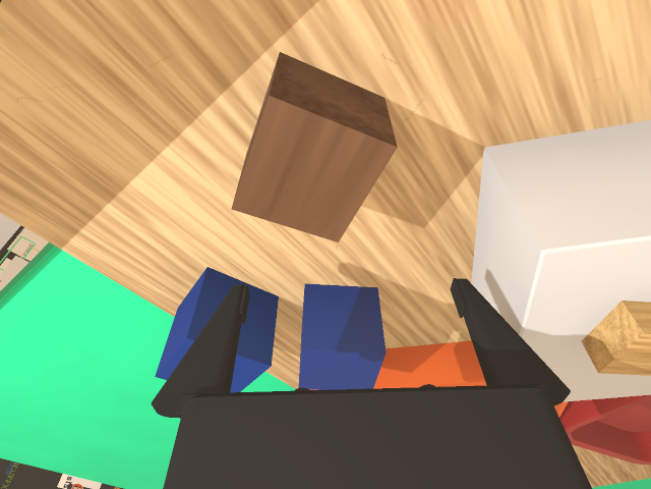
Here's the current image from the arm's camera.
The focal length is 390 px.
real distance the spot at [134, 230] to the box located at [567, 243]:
0.17 m
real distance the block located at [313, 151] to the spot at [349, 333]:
0.10 m
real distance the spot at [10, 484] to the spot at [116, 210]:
0.52 m
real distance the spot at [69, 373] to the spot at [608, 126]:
0.35 m
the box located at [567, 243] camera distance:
0.11 m
